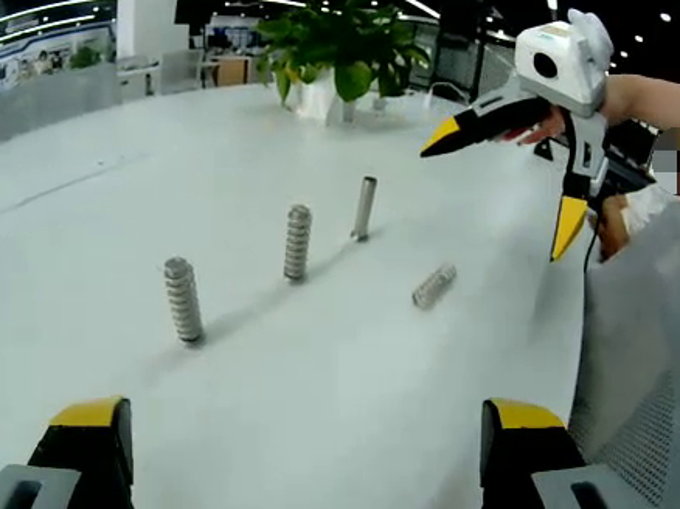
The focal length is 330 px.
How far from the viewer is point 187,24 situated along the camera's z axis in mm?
2833

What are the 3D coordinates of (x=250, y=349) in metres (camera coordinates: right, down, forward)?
(-0.053, 0.058, 0.187)

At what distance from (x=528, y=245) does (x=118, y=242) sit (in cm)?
44.3

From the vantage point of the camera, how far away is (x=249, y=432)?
144mm

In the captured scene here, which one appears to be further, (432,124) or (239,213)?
(432,124)

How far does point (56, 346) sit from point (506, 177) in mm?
703

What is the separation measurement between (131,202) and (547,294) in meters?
0.452

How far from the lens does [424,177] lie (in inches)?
18.73

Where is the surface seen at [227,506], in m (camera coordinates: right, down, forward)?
(-0.047, 0.114, 0.109)

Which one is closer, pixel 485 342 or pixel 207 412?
pixel 207 412

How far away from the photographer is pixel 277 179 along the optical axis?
397mm

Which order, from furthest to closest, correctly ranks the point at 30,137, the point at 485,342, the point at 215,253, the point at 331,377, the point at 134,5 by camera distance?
the point at 134,5 > the point at 30,137 > the point at 215,253 > the point at 485,342 > the point at 331,377

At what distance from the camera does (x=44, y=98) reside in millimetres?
585

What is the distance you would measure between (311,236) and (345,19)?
49.3 centimetres

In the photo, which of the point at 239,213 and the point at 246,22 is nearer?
the point at 239,213

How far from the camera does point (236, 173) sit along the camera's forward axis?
0.399m

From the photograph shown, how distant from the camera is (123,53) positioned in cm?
353.5

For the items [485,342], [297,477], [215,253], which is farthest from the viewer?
[215,253]

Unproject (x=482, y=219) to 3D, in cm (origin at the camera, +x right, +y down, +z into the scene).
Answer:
(18.1, -4.4, 38.8)

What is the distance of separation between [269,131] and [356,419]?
0.545 metres

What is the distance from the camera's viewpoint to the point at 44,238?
23.6 centimetres

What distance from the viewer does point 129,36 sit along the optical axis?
3352 mm

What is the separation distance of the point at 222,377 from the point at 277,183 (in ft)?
0.874
